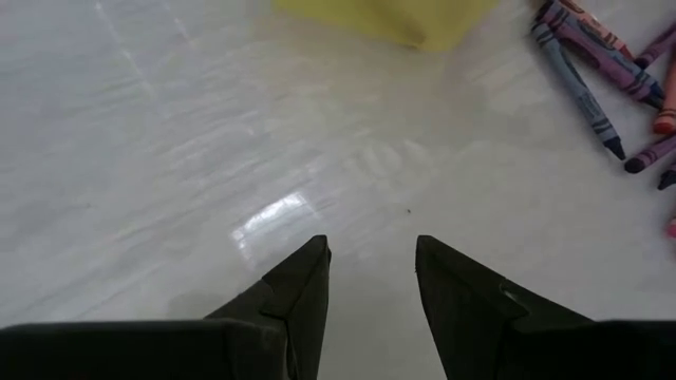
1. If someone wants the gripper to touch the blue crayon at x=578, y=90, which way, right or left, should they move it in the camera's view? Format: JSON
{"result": "right"}
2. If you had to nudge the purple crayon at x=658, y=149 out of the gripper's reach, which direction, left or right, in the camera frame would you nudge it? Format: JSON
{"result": "right"}
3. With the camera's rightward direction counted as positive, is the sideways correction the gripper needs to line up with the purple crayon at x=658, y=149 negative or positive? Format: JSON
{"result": "positive"}
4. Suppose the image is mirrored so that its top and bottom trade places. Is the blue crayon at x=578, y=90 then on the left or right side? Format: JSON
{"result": "right"}
